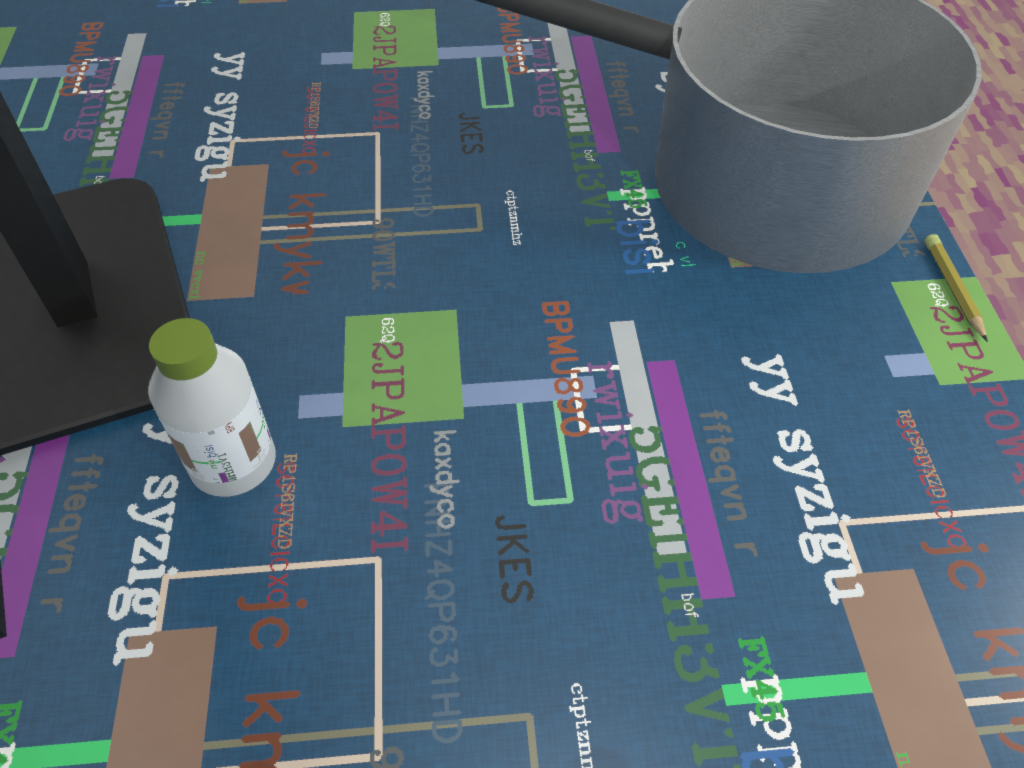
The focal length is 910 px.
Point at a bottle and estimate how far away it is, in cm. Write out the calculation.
Location: (209, 409)
Endpoints: (165, 428), (251, 385)
Span in the image = √((251 − 165)² + (428 − 385)²) = 96 px
Real span ≈ 4.8 cm
Depth = focal length × real span / span in the image = 910 × 4.8 / 96 = 45.5 cm
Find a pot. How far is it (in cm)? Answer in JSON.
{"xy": [801, 85], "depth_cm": 72.9}
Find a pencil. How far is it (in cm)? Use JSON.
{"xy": [956, 284], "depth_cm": 61.6}
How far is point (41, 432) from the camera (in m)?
0.536
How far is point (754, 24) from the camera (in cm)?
69.0
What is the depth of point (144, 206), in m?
0.656
